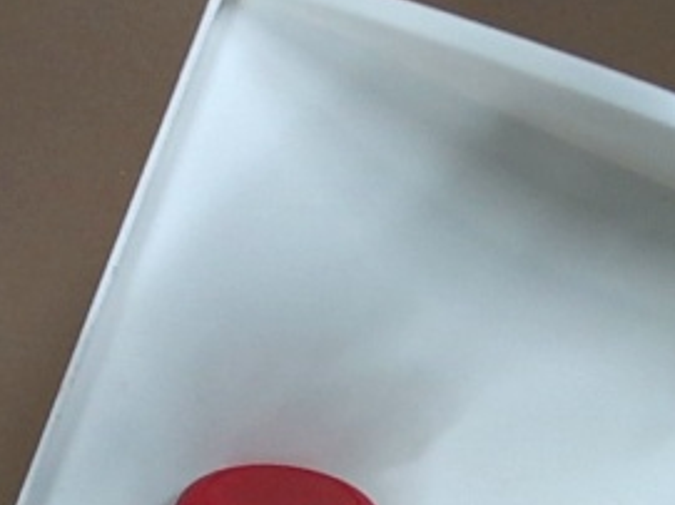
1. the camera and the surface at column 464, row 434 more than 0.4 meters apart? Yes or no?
No.
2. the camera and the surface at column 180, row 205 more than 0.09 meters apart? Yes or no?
Yes.
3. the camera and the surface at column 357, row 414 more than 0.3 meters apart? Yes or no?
No.
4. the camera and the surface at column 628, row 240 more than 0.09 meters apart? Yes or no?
Yes.
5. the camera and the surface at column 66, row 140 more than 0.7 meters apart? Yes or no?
No.
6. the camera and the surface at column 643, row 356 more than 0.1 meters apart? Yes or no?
Yes.
